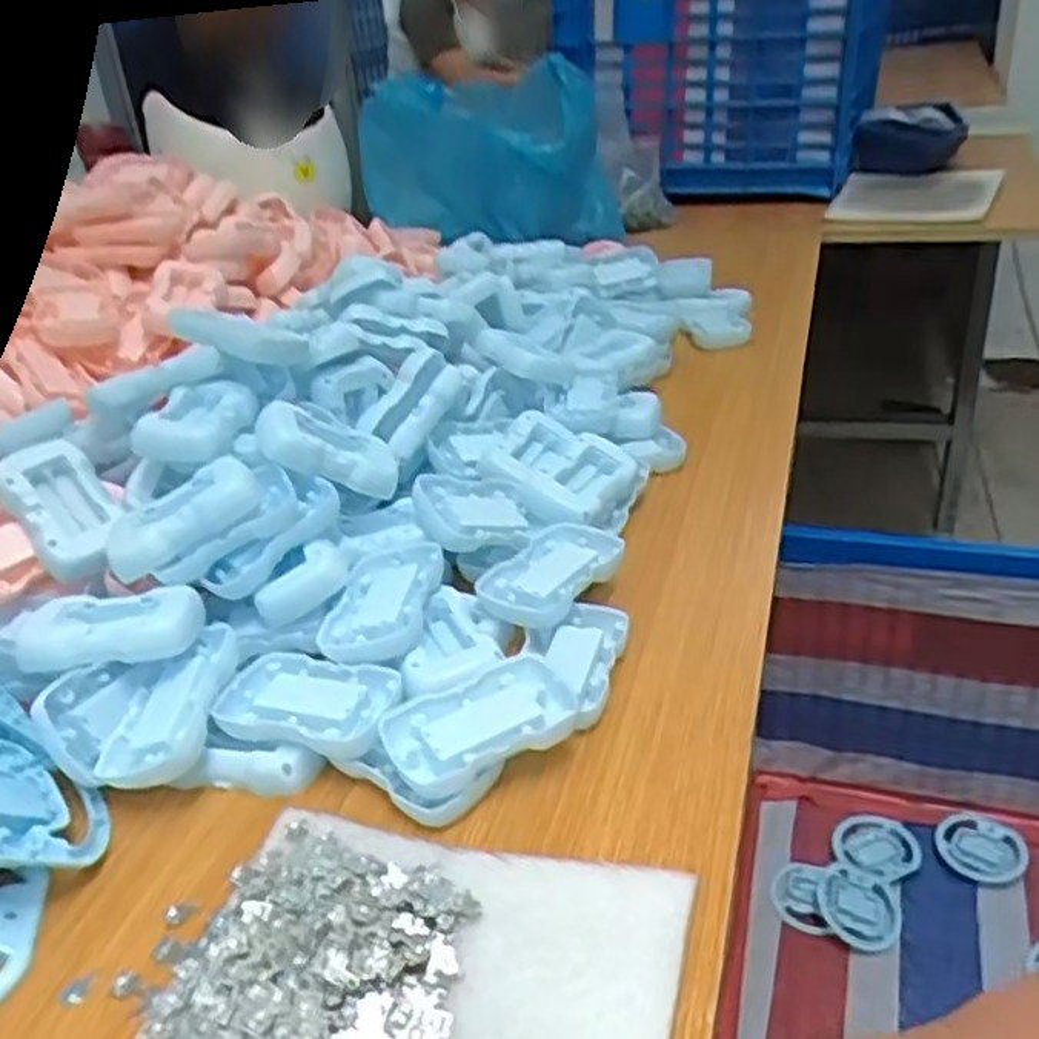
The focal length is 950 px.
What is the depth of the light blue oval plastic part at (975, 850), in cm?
121.3
